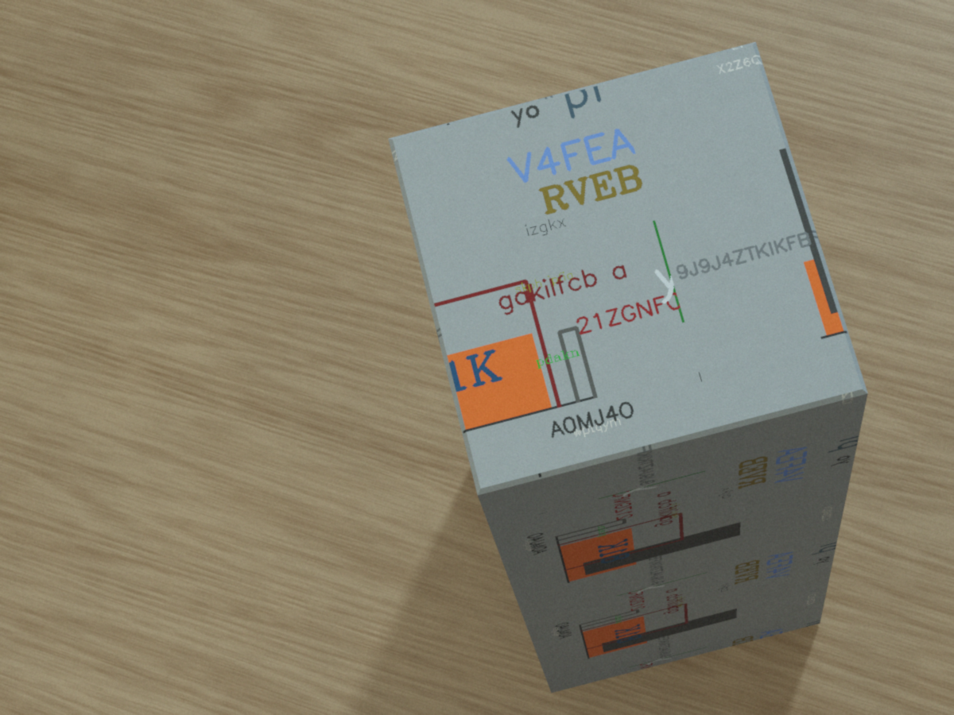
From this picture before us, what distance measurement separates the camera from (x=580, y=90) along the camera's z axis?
16.03 inches

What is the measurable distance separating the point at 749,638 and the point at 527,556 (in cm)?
14.0

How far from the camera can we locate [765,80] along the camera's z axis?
404 millimetres

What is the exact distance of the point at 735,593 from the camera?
0.504 metres

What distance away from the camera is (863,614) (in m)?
0.559

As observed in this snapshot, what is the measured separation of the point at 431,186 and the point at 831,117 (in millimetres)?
227

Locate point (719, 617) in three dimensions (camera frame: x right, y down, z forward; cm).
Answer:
(5.7, 6.1, 52.4)

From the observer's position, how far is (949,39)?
607 millimetres

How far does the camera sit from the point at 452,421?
23.07 inches

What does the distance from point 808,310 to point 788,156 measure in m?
0.029

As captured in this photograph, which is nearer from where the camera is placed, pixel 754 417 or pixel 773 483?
pixel 754 417

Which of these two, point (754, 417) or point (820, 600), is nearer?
point (754, 417)

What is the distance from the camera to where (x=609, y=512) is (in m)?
0.415

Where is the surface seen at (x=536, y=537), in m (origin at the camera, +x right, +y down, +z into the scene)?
(0.011, 0.034, 0.420)

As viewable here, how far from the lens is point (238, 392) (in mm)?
594

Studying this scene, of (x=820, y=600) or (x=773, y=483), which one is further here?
(x=820, y=600)

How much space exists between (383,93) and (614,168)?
0.226 m
